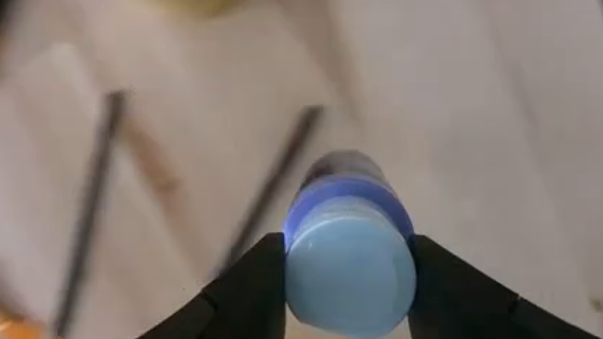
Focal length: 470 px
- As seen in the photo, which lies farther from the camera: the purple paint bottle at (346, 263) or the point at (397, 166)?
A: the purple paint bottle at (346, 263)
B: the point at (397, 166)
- B
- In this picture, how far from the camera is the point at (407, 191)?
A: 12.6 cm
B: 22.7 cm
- B
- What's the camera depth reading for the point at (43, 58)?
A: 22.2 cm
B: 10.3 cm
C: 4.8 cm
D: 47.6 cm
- A
